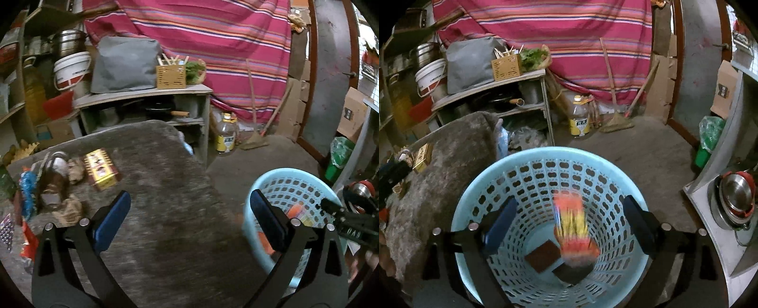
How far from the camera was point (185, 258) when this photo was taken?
0.472ft

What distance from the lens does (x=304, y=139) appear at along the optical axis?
1236mm

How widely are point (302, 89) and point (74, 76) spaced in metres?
2.002

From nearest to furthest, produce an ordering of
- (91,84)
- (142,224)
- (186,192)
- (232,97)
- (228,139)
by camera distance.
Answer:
(142,224) < (186,192) < (91,84) < (228,139) < (232,97)

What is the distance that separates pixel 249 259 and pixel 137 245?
0.147 m

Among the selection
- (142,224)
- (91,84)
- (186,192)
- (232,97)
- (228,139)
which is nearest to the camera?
(142,224)

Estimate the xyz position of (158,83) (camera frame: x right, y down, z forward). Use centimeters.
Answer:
(-16.0, -35.4, 69.9)

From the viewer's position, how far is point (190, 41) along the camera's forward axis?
86.2 centimetres

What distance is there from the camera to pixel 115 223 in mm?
77

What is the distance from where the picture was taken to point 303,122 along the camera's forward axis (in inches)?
47.22

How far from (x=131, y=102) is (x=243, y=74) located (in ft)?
3.152

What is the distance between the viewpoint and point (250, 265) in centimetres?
12.8

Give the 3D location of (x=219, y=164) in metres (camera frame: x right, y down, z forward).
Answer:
(0.220, 0.103, 1.075)

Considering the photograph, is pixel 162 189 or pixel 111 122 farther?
pixel 111 122

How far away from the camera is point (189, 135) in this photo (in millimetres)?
1047

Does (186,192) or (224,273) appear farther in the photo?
(186,192)

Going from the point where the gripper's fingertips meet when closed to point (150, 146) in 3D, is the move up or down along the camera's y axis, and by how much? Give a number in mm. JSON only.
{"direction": "up", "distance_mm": 46}

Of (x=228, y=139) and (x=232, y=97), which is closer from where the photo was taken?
(x=228, y=139)

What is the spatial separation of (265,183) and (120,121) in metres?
0.885

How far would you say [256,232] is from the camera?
159mm

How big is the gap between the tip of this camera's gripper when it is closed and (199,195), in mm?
107

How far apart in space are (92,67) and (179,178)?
41.61 inches

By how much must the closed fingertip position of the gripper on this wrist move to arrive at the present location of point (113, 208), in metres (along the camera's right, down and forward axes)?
(-0.048, 0.002, -0.051)

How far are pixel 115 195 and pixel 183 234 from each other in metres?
0.139

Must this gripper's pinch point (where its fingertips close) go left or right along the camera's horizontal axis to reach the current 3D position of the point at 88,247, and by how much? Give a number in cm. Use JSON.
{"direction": "left", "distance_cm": 4.6}

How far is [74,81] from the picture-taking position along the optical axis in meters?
0.657

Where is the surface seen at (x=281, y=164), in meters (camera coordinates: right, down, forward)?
(0.790, 0.116, 1.069)
